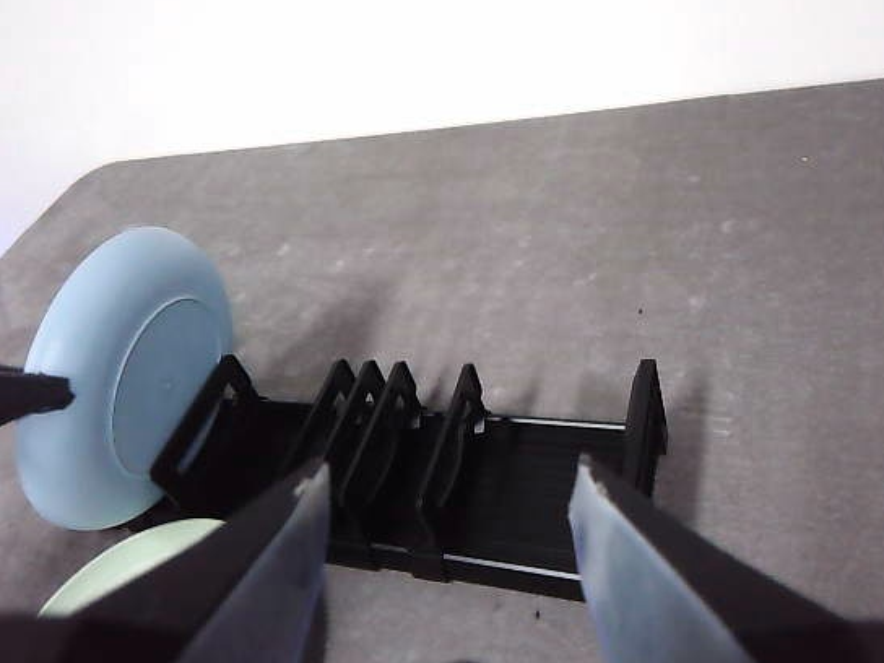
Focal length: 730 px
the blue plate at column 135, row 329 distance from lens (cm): 43.2
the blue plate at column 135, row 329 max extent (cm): 19.0
